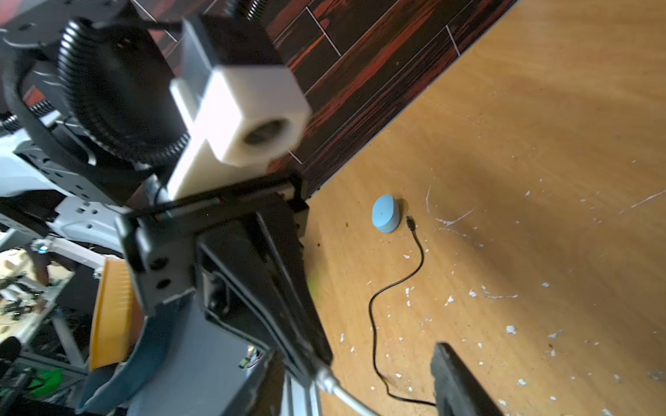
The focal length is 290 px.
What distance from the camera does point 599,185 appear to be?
28.2cm

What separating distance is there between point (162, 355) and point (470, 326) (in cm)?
66.4

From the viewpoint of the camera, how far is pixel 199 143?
12.2 cm

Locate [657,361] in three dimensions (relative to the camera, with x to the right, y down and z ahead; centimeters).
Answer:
(23.2, 10.3, 19.7)

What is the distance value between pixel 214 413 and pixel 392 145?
20.85 inches

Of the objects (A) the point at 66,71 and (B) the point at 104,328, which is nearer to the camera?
(A) the point at 66,71

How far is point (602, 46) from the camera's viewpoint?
370 mm

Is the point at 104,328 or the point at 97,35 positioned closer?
the point at 97,35

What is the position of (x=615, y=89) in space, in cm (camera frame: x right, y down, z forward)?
(34.3, -13.4, 32.5)

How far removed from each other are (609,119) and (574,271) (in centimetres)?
18.5

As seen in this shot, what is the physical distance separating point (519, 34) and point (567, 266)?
0.447 m

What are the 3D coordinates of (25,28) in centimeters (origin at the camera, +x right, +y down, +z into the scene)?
(-15.5, -8.5, 15.3)

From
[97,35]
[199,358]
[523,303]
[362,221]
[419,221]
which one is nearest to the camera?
[97,35]

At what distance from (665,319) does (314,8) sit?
0.637m

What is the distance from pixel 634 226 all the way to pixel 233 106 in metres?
0.342

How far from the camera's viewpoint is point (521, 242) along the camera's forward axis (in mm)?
306

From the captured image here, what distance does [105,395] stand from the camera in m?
0.653

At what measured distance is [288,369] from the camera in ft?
0.454

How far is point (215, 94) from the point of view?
4.04 inches

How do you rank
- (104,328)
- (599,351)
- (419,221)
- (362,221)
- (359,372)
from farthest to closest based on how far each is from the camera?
(104,328) → (362,221) → (419,221) → (359,372) → (599,351)

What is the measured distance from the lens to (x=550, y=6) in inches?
19.27

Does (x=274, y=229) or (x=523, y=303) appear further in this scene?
(x=523, y=303)

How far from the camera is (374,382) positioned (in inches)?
13.17
